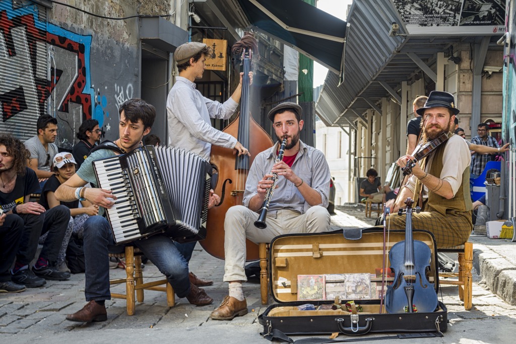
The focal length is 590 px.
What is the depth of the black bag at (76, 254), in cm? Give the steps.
Opposite edges: (73, 234), (76, 273)
Physical size ≈ 40.3 cm
Size in the image = √((76 − 73)² + (273 − 234)²) = 39 px
Depth = focal length × physical size / size in the image = 590 × 40.3 / 39 = 609.7 cm
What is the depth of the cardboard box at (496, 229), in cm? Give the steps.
Opposite edges: (486, 222), (504, 222)
Physical size ≈ 22.2 cm
Size in the image = 504 − 486 = 18 px
Depth = focal length × physical size / size in the image = 590 × 22.2 / 18 = 727.7 cm
